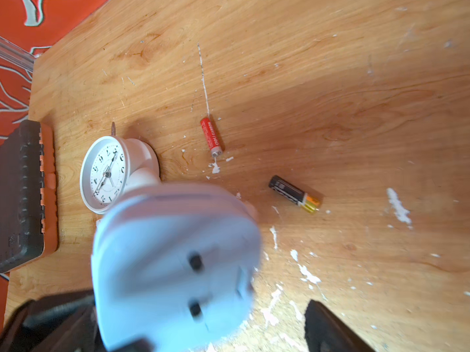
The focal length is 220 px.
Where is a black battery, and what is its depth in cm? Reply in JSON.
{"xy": [294, 199], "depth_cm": 20.9}
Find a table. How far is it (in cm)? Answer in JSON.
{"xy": [373, 98], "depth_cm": 19.8}
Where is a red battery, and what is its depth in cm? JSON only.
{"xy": [212, 136], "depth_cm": 26.7}
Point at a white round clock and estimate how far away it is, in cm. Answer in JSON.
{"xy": [103, 174], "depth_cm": 31.2}
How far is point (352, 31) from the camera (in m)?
0.21
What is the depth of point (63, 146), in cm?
47.2
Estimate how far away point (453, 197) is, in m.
0.16
